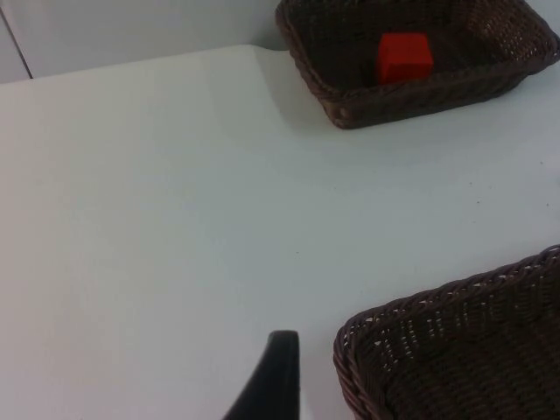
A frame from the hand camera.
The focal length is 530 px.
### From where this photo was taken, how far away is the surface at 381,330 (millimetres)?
Approximately 406 mm

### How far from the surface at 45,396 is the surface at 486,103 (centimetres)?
Approximately 55.0 cm

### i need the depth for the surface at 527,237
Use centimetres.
Approximately 52.2 cm

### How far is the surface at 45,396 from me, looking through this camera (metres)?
Approximately 0.427 m

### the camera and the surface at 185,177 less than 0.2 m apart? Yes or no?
No

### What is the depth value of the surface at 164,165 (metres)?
Approximately 0.576 m

